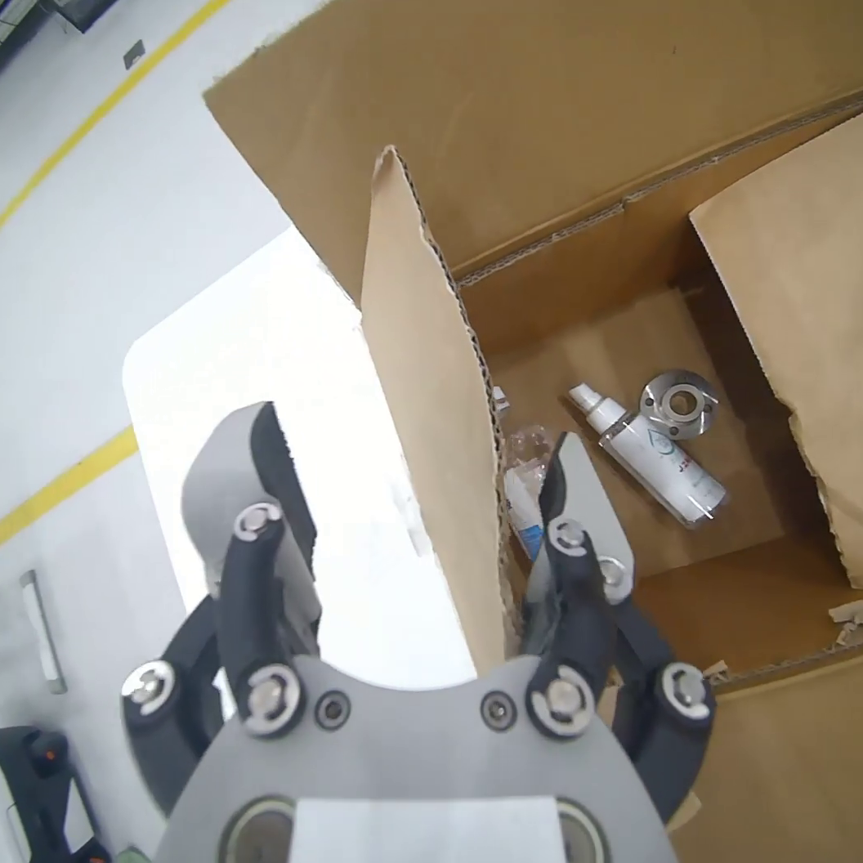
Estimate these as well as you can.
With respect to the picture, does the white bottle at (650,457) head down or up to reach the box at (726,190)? up
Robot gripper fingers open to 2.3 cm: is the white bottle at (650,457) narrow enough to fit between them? no
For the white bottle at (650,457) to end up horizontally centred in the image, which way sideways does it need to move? left
